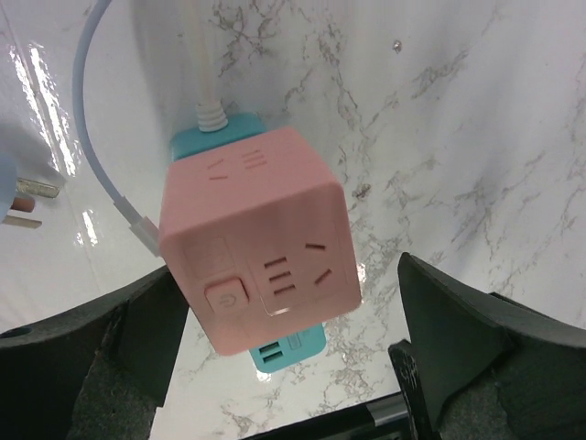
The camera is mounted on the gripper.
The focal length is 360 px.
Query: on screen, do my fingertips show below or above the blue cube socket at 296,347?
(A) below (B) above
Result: B
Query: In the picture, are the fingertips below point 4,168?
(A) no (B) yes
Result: B
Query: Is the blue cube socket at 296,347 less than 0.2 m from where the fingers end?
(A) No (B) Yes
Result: B
